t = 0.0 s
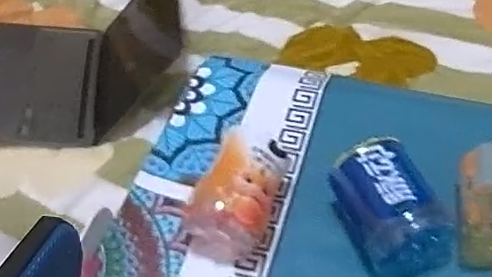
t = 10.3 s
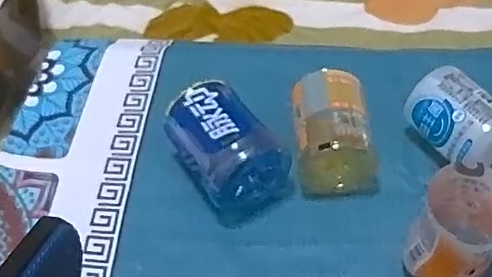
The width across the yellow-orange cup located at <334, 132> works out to 5.3 cm.
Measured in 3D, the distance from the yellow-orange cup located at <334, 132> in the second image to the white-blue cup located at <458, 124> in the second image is 9.7 cm.
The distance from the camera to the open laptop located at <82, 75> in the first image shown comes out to 81.2 cm.
